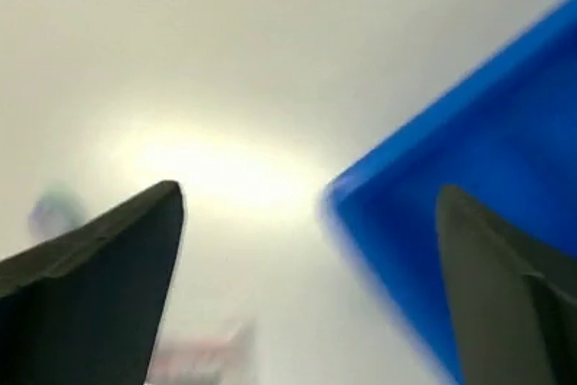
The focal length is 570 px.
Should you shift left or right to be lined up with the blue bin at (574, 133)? right
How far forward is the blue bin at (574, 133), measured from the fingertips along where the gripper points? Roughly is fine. approx. 12 centimeters
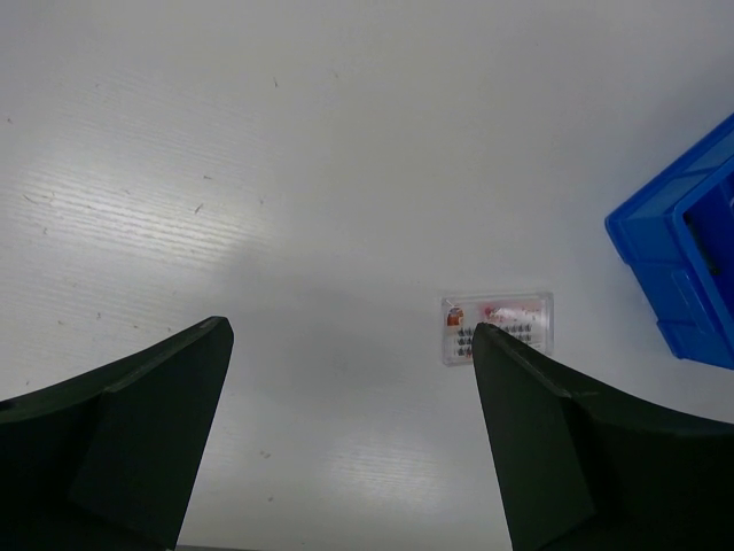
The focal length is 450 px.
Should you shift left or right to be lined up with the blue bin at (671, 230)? right
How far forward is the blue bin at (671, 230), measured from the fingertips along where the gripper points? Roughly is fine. approx. 21 centimeters
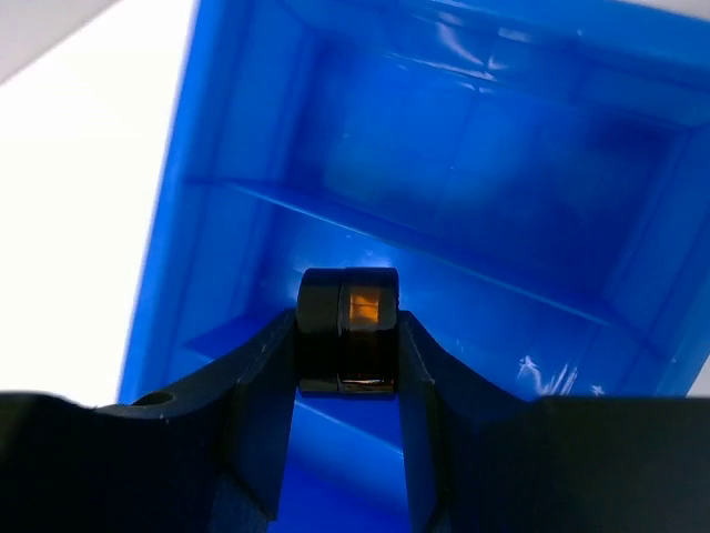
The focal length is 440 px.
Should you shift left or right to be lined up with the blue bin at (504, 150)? right
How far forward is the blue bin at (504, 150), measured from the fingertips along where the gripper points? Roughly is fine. approx. 10 centimeters
